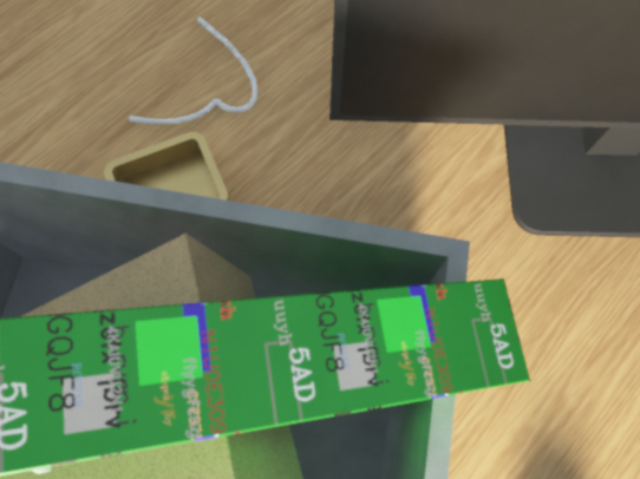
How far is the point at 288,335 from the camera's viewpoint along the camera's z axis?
0.27 meters

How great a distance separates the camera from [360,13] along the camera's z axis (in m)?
0.41

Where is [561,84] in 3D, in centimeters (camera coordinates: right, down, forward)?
(20.1, -12.9, 48.2)

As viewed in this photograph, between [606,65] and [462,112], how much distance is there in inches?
4.83

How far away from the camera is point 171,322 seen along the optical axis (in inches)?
9.80

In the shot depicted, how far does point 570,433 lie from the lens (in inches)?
21.17

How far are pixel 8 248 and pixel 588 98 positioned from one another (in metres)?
0.54

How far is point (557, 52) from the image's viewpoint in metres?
0.44

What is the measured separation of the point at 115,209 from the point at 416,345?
220 mm

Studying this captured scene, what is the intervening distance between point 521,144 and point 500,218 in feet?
0.28

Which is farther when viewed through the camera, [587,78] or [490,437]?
[490,437]

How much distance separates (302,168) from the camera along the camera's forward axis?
2.043 feet

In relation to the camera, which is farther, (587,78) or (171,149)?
(171,149)

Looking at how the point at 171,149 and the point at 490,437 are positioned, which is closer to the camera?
the point at 490,437

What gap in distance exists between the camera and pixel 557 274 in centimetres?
58.7

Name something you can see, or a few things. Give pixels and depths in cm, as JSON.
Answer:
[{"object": "monitor", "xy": [544, 69], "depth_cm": 46.2}]

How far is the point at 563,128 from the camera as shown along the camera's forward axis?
0.63 meters

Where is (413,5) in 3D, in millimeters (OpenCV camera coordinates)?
(64, -161, 398)
